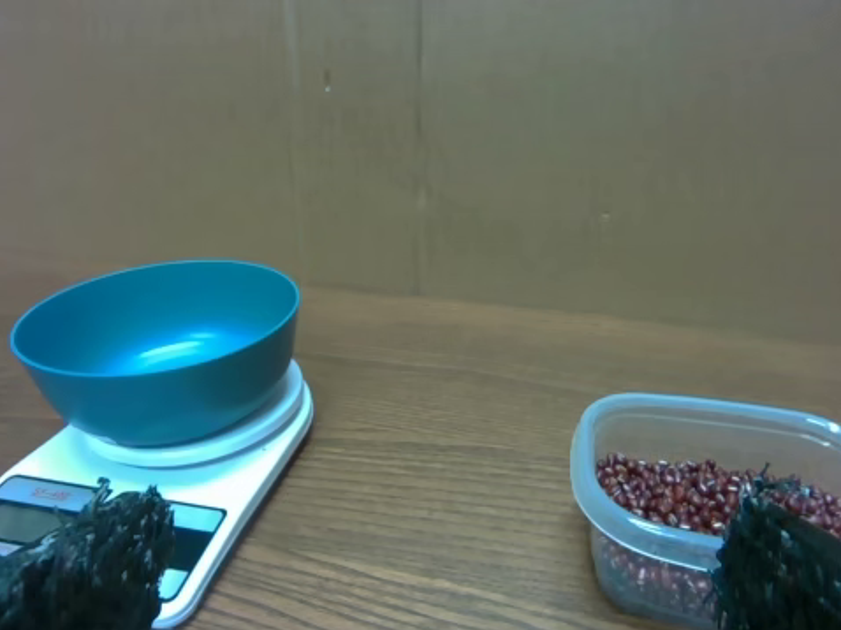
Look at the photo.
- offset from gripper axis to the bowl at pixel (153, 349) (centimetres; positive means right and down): -22.5, 12.9
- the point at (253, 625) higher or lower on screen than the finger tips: lower
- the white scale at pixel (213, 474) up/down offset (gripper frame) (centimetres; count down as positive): 15.8
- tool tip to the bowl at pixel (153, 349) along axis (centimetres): 30.2
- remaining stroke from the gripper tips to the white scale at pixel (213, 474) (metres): 0.197
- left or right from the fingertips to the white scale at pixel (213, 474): left
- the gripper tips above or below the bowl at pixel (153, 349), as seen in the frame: below
